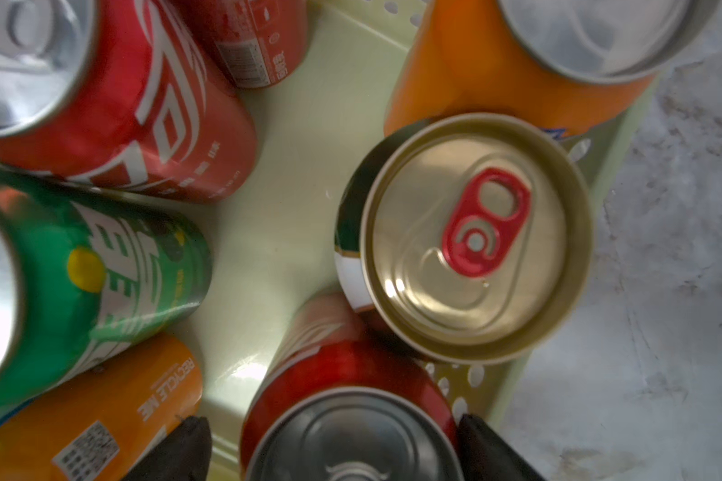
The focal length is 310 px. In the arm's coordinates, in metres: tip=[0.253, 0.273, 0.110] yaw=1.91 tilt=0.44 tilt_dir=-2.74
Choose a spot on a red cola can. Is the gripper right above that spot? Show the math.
Red cola can: at (350, 461)
Going straight down, the gripper lands at: (335, 431)
Gap right in the image ≈ 0.005 m
Gap up in the image ≈ 0.005 m, ignoring height (the point only appears below the landing spot because of the viewpoint)
Image right, in the arm's axes = (cos(yaw), sin(yaw)) = (cos(1.91), sin(1.91)) = (-0.333, 0.943)
Image up, in the arm's axes = (-sin(yaw), cos(yaw)) = (-0.943, -0.333)
Move = gap right · image right + gap up · image up = 0.005 · (-0.333, 0.943) + 0.005 · (-0.943, -0.333) = (-0.006, 0.003) m
Target = tip + move = (0.253, 0.273) + (-0.006, 0.003) = (0.247, 0.276) m
Distance to move = √((-0.006)² + 0.003²) = 0.007 m
Lined up (within 0.02 m)? 0.007 < 0.02, so yes
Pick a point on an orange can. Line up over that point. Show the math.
Orange can: at (27, 463)
Going straight down, the gripper lands at: (335, 431)
Gap right in the image ≈ -0.088 m
Gap up in the image ≈ -0.005 m
Image right, in the arm's axes = (cos(yaw), sin(yaw)) = (cos(1.91), sin(1.91)) = (-0.333, 0.943)
Image up, in the arm's axes = (-sin(yaw), cos(yaw)) = (-0.943, -0.333)
Move = gap right · image right + gap up · image up = -0.088 · (-0.333, 0.943) + (-0.005) · (-0.943, -0.333) = (0.034, -0.081) m
Target = tip + move = (0.253, 0.273) + (0.034, -0.081) = (0.287, 0.192) m
Distance to move = √(0.034² + (-0.081)²) = 0.088 m
Lined up already (within 0.02 m)? 0.088 ≥ 0.02, so no
